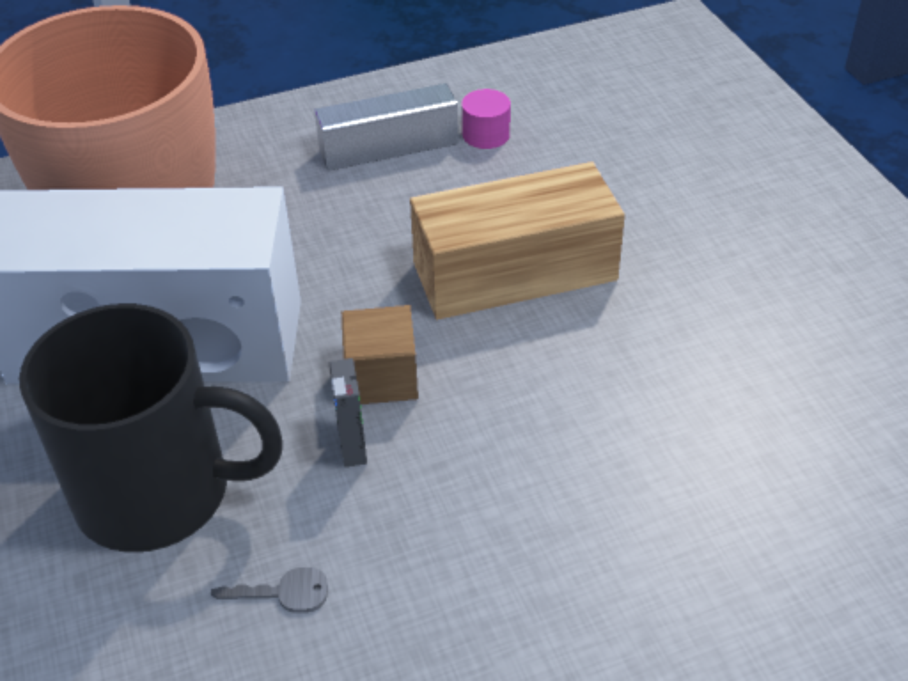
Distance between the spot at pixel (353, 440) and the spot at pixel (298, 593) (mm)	83
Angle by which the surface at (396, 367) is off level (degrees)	90
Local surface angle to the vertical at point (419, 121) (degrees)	0
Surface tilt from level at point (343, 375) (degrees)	0
